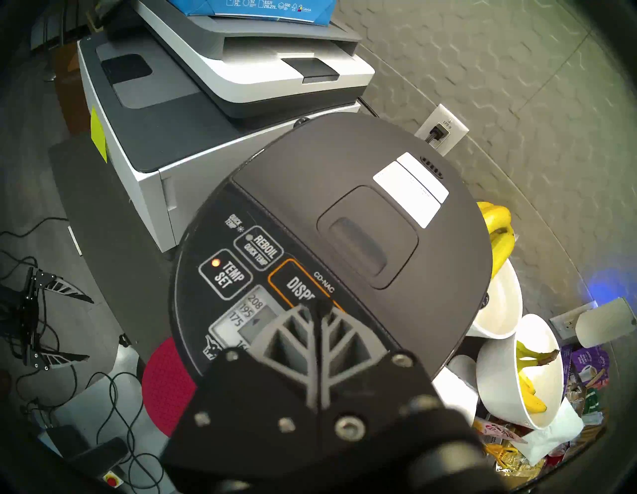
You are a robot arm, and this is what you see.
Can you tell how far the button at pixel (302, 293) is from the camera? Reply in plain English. The distance between the lens and the button at pixel (302, 293) is 12.1 cm.
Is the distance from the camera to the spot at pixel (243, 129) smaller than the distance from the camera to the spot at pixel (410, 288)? No
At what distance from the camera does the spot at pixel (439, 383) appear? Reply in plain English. The distance between the lens and the spot at pixel (439, 383) is 38.9 cm.
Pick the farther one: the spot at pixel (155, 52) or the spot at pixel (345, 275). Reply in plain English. Checking the spot at pixel (155, 52) against the spot at pixel (345, 275), the farther from the camera turns out to be the spot at pixel (155, 52).
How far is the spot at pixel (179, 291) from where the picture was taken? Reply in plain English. The image puts the spot at pixel (179, 291) at a depth of 10.7 cm.
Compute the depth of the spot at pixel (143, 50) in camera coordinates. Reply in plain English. From where the picture was taken, the spot at pixel (143, 50) is about 31.5 cm away.
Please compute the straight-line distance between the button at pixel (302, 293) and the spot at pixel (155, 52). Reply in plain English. Measured in 3D, the distance from the button at pixel (302, 293) to the spot at pixel (155, 52) is 46.3 cm.
